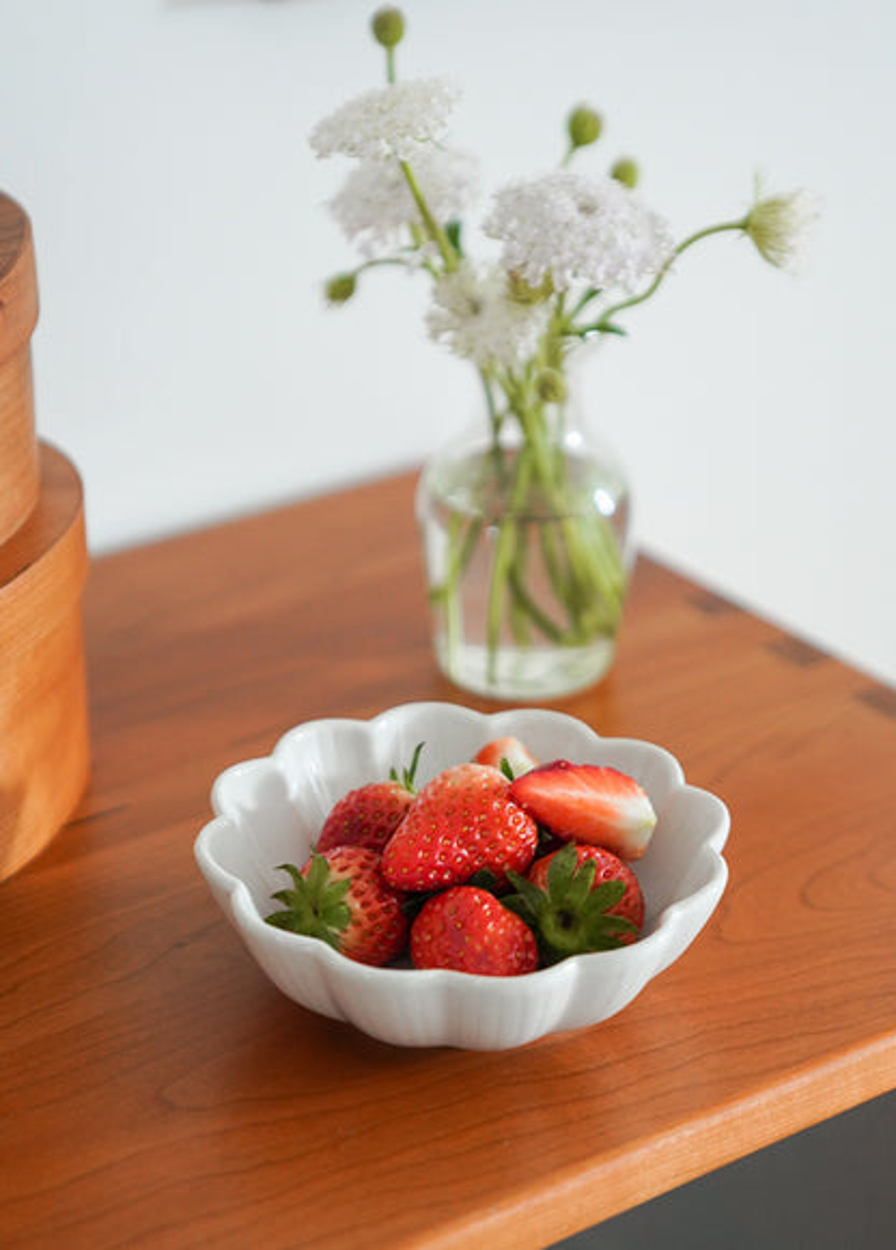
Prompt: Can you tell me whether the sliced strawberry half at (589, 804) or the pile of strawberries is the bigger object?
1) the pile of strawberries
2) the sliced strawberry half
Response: 1

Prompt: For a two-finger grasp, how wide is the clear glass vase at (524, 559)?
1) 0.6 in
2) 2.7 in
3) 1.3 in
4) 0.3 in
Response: 2

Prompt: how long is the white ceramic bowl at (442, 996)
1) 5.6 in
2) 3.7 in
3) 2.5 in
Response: 1

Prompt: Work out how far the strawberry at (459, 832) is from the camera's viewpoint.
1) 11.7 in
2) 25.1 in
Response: 2

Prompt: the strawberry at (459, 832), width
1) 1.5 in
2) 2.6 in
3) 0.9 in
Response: 1

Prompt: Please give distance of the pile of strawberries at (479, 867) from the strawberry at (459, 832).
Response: 0.4 in.

